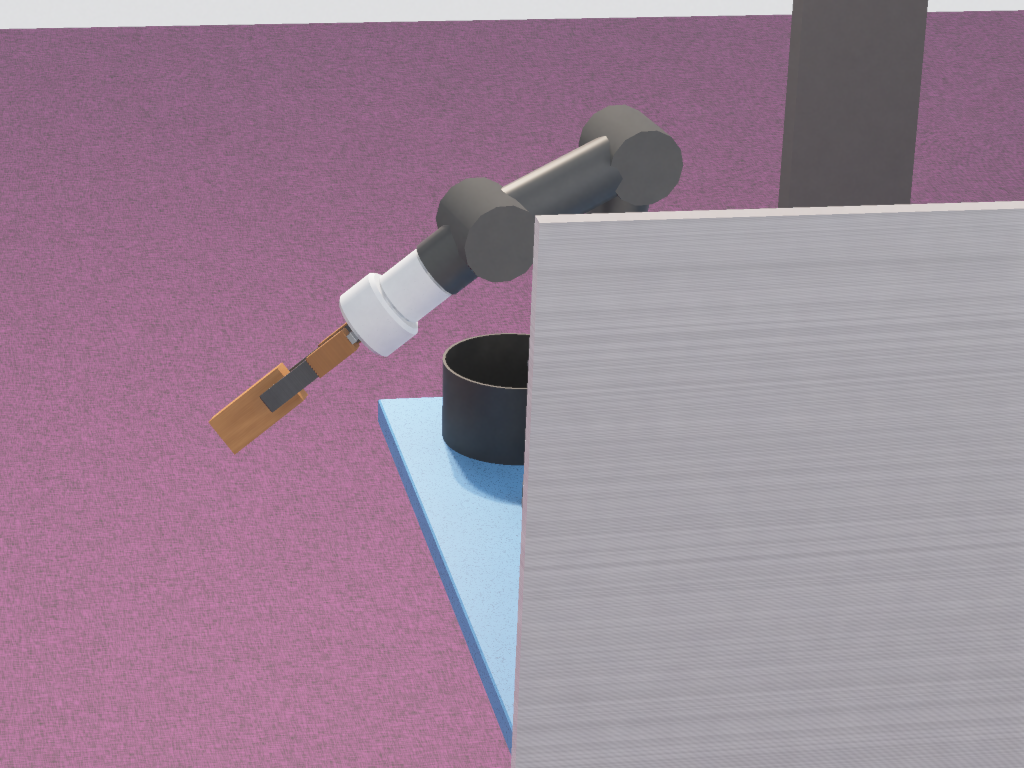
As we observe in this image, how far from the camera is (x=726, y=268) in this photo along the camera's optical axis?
9.954 ft

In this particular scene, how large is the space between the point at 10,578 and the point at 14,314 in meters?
1.157

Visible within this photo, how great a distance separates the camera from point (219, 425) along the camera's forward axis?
11.596 ft

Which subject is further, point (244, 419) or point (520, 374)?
point (520, 374)

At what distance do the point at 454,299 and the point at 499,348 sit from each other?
8.835 ft

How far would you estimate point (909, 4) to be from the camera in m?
6.256

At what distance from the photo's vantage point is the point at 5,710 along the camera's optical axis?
500.8 cm

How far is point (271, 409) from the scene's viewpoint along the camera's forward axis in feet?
11.521

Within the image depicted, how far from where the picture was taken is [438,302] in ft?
11.433

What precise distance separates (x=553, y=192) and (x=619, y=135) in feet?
0.350

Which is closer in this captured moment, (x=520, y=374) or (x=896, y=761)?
(x=896, y=761)

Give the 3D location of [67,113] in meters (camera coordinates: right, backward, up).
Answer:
(-1.003, -7.620, 0.610)

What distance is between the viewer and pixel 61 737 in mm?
4939

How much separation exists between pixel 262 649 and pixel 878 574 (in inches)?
85.65

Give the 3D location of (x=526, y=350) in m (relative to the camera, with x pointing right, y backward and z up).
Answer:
(0.017, -3.954, 0.039)

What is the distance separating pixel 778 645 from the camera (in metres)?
3.195

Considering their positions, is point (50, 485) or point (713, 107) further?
point (713, 107)
